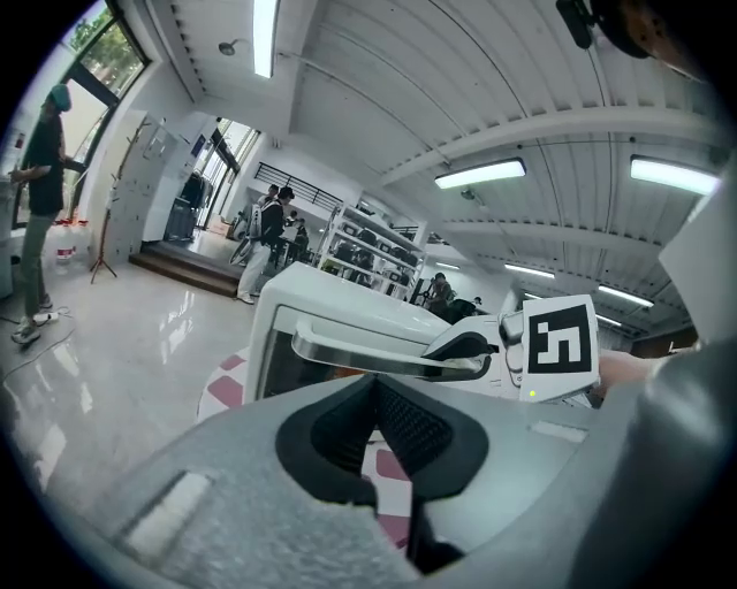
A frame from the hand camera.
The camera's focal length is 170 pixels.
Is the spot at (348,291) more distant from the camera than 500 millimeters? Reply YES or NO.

NO

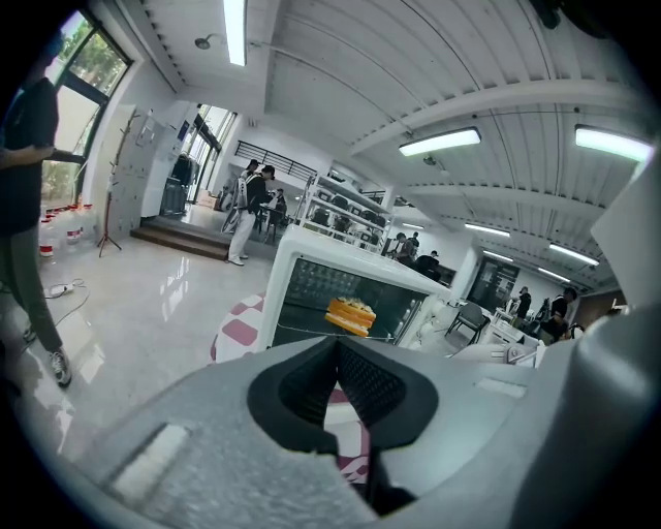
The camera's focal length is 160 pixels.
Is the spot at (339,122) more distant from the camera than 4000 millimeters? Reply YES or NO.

NO

